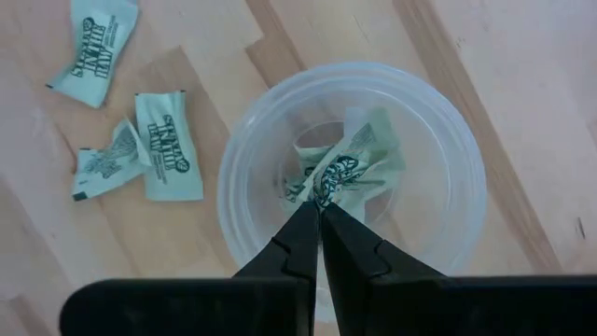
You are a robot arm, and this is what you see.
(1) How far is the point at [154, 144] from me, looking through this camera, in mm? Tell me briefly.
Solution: Around 171 mm.
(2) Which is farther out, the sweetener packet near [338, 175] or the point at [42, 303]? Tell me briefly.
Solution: The more distant is the point at [42, 303].
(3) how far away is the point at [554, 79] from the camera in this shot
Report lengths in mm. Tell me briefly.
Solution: It's 160 mm away.
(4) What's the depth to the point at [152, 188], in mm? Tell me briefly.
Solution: It's about 174 mm away.
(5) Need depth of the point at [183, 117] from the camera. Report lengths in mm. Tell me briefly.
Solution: About 169 mm from the camera.
